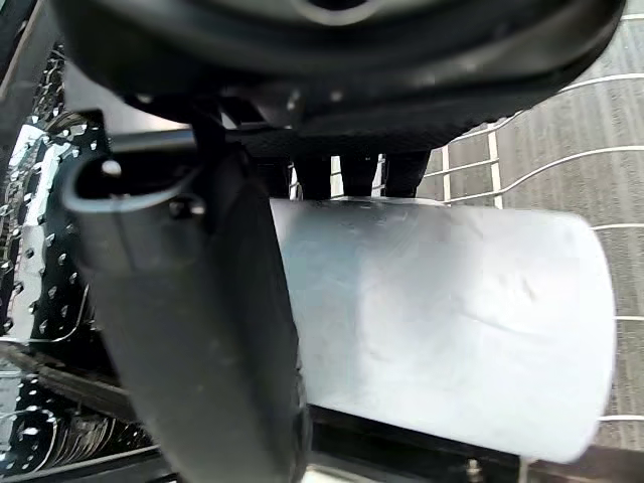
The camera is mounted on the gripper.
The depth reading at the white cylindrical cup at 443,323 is 75 mm.
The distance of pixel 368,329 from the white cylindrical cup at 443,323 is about 18 mm.
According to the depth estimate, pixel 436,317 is 75 mm from the camera.
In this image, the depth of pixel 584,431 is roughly 66 mm.
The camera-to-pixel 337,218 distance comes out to 91 mm.
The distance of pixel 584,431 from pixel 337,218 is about 77 mm.
